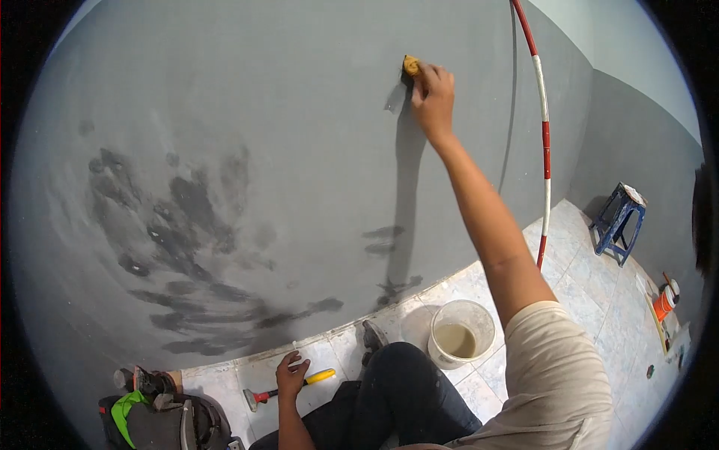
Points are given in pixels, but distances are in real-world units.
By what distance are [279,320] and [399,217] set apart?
1.555 ft

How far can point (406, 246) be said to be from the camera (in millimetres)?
676

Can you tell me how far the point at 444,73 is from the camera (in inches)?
13.17

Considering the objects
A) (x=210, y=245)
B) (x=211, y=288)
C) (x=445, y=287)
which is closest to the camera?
(x=210, y=245)

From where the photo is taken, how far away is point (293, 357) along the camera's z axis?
1.881 ft

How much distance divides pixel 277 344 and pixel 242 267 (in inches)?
16.26

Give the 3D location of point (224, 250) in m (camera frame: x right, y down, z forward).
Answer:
(-0.291, 0.062, 0.430)

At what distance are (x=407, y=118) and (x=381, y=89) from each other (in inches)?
3.42

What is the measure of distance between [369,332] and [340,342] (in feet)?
0.521

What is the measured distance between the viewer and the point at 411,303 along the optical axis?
2.780ft

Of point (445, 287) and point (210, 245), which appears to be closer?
point (210, 245)

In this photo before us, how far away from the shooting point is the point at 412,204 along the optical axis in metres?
0.590

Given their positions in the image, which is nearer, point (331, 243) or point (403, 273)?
point (331, 243)

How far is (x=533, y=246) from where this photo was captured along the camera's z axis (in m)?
1.028

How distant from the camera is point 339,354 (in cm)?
70.6

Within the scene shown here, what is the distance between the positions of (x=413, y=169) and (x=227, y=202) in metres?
0.410

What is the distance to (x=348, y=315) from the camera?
780 millimetres

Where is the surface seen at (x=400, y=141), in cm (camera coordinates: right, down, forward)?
(8.8, -17.0, 46.6)

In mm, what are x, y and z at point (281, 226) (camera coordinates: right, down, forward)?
(-164, 11, 467)

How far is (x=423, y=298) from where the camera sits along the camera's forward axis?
86.4 cm

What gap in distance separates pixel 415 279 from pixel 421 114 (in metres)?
0.618

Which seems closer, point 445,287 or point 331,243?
point 331,243

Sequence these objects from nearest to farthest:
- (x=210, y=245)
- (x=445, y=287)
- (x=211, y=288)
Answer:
(x=210, y=245)
(x=211, y=288)
(x=445, y=287)
